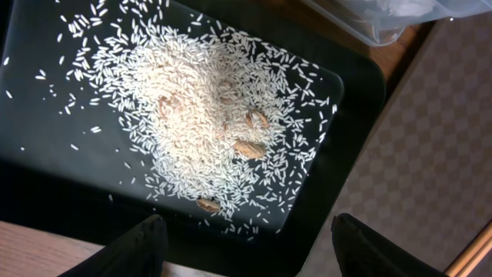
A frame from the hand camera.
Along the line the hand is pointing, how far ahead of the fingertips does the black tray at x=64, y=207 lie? Approx. 0.072 metres
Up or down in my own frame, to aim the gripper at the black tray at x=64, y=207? Down
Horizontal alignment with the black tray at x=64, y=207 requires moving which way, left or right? Left
